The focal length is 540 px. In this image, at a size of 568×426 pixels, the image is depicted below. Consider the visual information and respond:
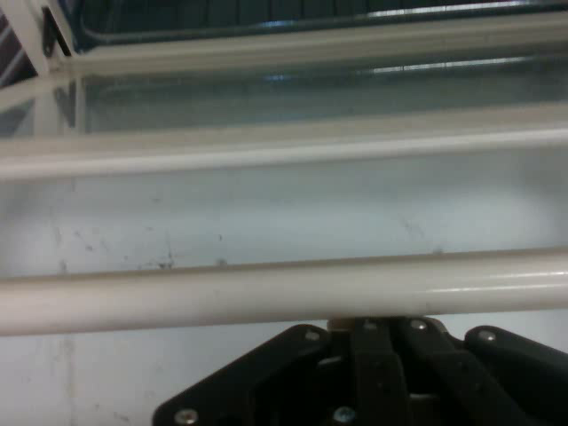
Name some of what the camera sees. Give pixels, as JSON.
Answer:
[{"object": "handle bar", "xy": [284, 297]}, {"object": "glass door", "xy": [292, 209]}]

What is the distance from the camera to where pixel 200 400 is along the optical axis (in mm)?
102

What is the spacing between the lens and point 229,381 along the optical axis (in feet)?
0.36
